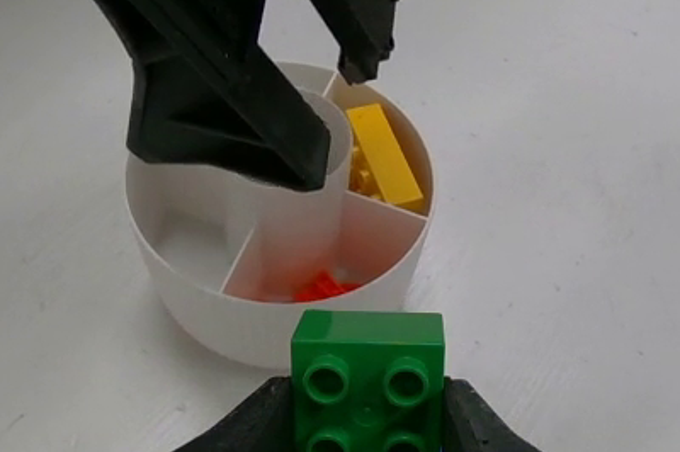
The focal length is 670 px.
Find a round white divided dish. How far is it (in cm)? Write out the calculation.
Location: (272, 230)
Endpoints: (153, 283), (422, 145)
Size in pixels = √((422 − 153)² + (283 − 145)²) = 302 px
Real size ≈ 14.9 cm
Distance = focal length × real size / size in pixels = 670 × 14.9 / 302 = 33.1 cm
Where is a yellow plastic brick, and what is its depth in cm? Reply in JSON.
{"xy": [381, 174], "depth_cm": 33.0}
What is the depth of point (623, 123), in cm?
50.0
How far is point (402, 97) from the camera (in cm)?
48.1
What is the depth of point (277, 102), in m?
0.19
